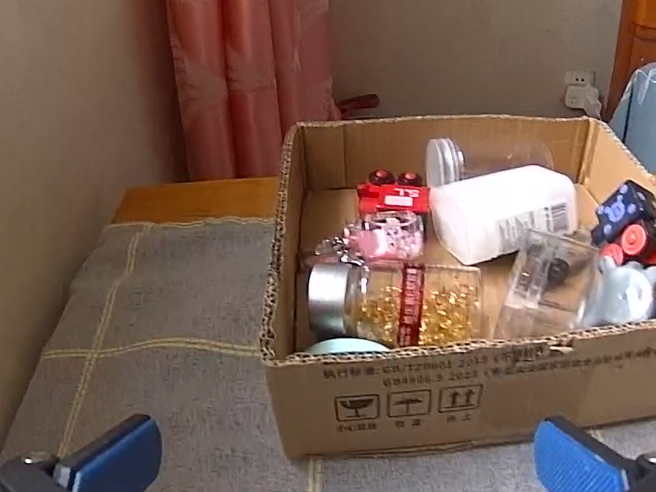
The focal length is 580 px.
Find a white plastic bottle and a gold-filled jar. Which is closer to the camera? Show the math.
White plastic bottle: pixel (481, 216), depth: about 35.3 cm
Gold-filled jar: pixel (391, 303), depth: about 30.6 cm
Comparison: 30.6 < 35.3
Closer: gold-filled jar
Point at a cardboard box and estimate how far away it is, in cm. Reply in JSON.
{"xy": [481, 391], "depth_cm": 26.3}
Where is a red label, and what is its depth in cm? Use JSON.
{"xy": [413, 272], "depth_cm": 31.1}
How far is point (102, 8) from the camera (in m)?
0.483
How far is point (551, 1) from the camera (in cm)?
122.6
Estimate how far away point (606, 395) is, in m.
0.273
